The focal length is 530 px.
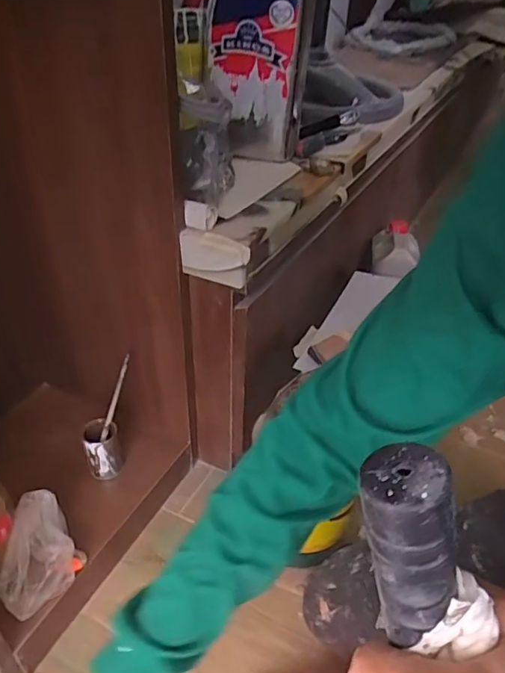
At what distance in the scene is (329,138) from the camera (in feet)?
3.268

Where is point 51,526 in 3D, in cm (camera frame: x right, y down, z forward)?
(-26.5, 25.0, 66.9)

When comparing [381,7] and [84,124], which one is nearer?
[84,124]

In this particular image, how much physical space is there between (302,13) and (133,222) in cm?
45.3

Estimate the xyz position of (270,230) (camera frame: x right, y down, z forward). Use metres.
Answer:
(0.025, -0.142, 0.732)

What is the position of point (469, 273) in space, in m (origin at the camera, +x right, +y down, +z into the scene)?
(0.115, -0.032, 0.286)

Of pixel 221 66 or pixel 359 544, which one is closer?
pixel 359 544

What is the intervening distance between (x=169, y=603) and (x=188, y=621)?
0.019 metres

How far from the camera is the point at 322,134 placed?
0.983 meters

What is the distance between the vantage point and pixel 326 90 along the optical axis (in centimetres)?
116.5

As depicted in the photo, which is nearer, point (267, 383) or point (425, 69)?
point (267, 383)

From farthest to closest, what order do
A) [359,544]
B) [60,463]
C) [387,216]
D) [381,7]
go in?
[381,7] > [387,216] > [60,463] > [359,544]

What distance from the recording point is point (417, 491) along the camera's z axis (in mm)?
152

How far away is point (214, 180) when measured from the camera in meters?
0.747

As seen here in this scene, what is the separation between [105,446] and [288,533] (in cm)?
47.9

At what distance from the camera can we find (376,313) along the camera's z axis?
359 millimetres

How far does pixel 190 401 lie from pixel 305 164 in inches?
17.17

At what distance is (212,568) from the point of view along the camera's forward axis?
0.367 m

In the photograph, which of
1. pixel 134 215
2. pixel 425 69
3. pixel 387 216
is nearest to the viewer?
pixel 134 215

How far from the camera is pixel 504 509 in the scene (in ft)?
1.820

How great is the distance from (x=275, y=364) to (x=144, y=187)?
45.7cm

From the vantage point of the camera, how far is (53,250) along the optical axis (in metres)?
0.959

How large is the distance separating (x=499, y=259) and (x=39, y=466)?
71.5 cm
